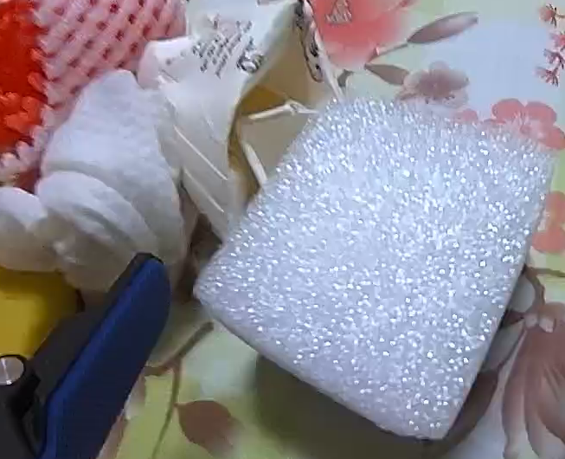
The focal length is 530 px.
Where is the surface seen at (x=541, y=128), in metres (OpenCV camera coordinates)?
(0.091, -0.033, 0.170)

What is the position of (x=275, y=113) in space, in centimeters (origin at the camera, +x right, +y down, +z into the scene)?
(-0.2, -3.1, 14.1)

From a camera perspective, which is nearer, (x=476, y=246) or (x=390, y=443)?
(x=476, y=246)

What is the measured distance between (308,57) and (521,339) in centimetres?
10.1

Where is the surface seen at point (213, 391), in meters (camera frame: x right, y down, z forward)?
(-0.022, 0.050, 0.157)

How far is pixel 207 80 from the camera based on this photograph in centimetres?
14.1

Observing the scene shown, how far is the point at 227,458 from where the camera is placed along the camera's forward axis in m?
0.146

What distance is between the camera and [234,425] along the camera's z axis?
151 mm

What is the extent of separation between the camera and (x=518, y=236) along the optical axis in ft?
0.335

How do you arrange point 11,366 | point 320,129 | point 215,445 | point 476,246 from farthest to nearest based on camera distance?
point 215,445 → point 320,129 → point 476,246 → point 11,366

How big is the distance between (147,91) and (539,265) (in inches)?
4.95

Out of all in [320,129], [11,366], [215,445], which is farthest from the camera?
[215,445]

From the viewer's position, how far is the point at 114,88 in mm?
142

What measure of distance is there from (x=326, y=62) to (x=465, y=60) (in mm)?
77

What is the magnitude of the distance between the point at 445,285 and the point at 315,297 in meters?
0.026

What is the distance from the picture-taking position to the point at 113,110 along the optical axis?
0.458 feet

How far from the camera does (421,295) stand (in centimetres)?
10.3

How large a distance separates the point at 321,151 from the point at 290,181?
0.010 meters

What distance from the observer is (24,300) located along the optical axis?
15.4 centimetres

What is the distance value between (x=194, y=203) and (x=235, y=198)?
12 mm

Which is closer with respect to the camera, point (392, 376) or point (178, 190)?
point (392, 376)

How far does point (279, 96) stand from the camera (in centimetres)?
14.4
